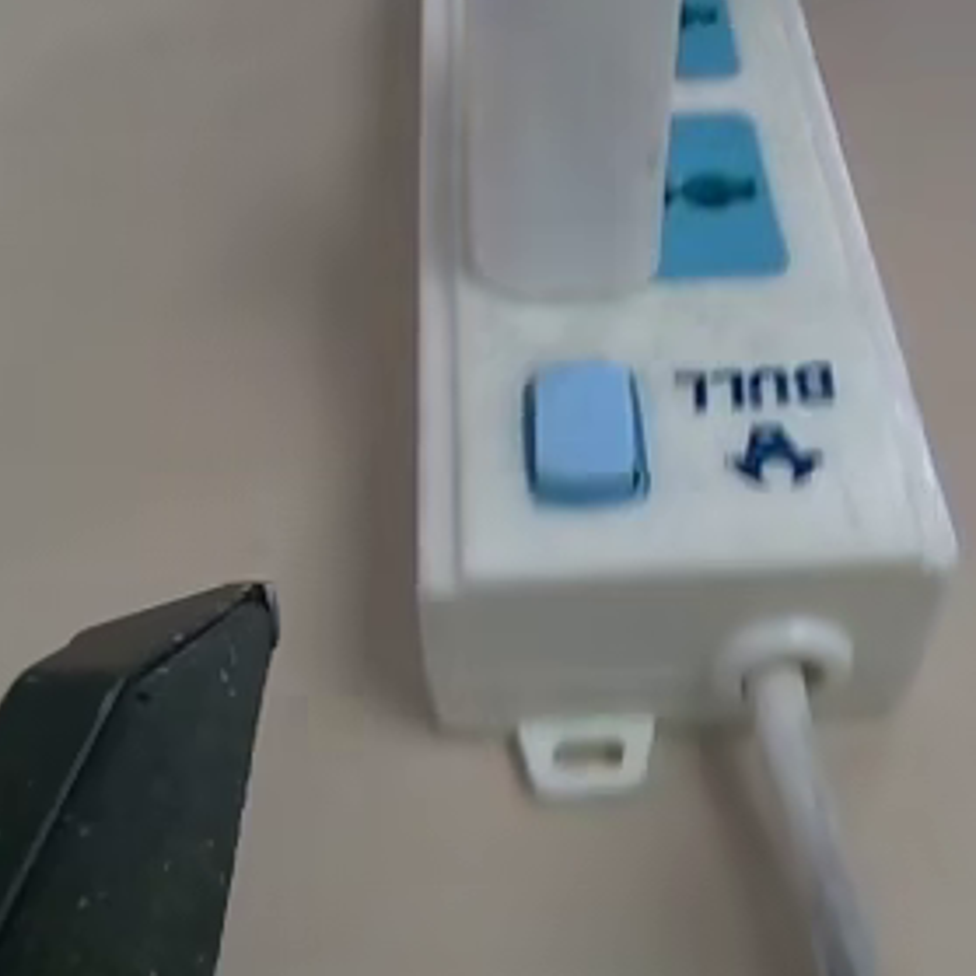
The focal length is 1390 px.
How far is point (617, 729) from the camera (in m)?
0.167
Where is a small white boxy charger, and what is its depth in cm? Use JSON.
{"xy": [575, 26], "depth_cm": 13.6}
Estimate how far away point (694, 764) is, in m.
0.171
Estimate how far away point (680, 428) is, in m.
0.154
